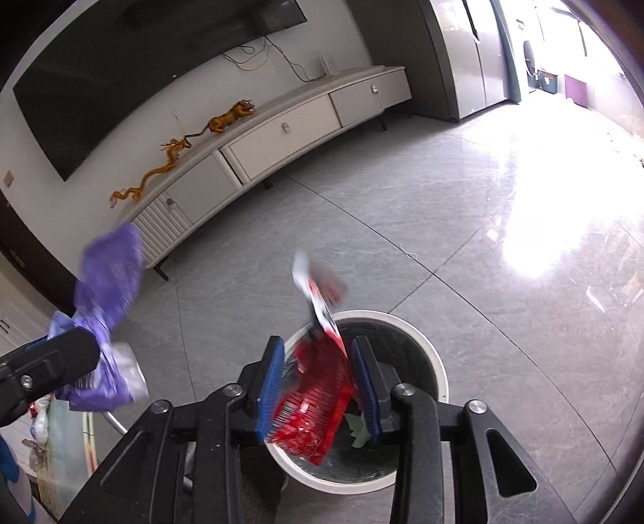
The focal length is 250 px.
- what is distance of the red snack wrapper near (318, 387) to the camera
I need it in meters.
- 0.123 meters.
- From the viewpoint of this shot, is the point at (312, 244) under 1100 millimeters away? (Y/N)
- Y.
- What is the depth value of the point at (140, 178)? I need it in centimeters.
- 97.9 centimeters.
